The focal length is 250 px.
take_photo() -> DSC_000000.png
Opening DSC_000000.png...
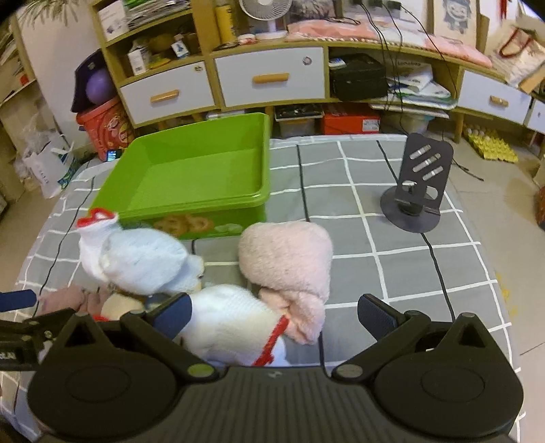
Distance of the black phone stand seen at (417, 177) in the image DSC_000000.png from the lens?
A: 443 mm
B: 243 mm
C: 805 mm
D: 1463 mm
B
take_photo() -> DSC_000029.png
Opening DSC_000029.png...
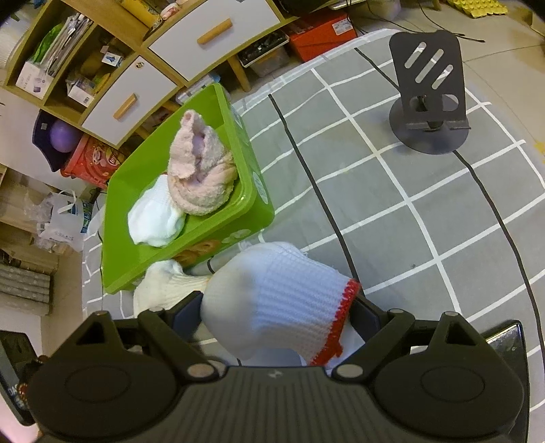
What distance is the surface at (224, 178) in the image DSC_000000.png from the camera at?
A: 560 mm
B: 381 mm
B
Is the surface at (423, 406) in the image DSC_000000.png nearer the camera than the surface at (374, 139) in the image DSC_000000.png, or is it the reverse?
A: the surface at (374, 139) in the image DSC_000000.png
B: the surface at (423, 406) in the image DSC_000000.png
B
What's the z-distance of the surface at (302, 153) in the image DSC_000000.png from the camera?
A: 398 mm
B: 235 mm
A
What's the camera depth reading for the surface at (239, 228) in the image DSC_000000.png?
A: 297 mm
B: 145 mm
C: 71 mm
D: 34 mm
A
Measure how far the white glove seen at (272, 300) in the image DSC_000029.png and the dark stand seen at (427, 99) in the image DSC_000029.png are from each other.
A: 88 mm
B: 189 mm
B
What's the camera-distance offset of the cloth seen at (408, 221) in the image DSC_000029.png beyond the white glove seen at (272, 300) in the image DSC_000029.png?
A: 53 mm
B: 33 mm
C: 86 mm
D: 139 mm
C
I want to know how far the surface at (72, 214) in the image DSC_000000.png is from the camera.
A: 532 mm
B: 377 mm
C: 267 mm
B
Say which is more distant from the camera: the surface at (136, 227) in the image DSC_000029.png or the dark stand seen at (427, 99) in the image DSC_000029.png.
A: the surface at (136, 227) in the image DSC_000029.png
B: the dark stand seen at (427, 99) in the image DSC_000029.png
A
